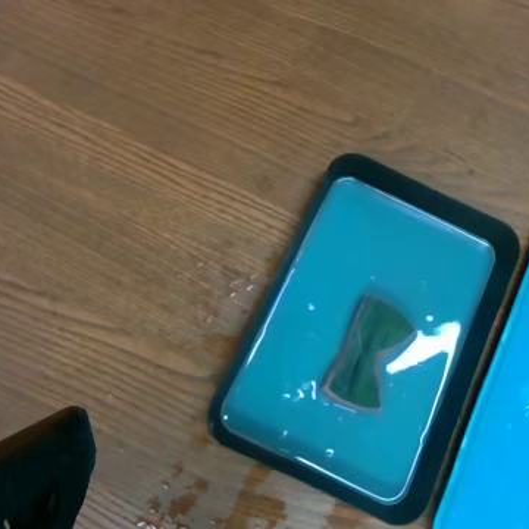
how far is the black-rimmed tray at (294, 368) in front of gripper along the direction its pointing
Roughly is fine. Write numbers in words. Twenty-six centimetres.
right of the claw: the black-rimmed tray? No.
